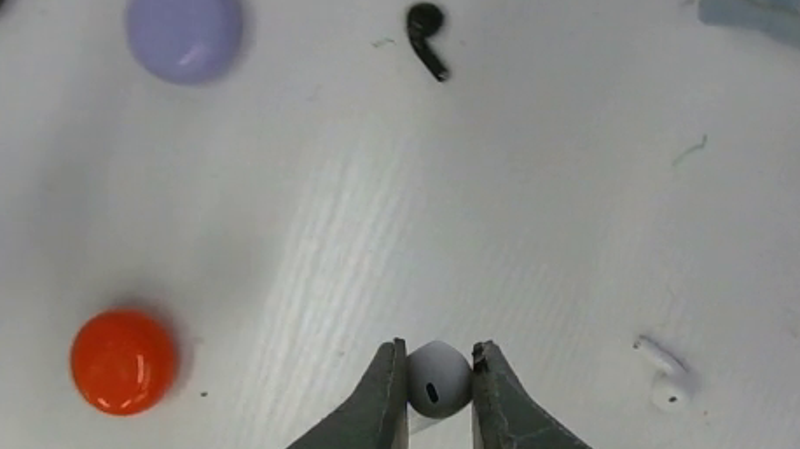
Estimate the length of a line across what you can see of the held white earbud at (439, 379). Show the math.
Actual size ≈ 1.6 cm
Edges: (439, 341), (439, 418)
Apparent size = 418 − 341 = 77 px
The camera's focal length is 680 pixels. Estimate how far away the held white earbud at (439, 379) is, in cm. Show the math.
Distance = focal length × actual size / apparent size = 680 × 1.6 / 77 = 14.1 cm
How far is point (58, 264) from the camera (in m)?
0.326
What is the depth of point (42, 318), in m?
0.330
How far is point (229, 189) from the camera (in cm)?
30.8
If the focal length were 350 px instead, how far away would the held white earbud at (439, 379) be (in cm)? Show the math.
Distance = focal length × actual size / apparent size = 350 × 1.6 / 77 = 7.3 cm
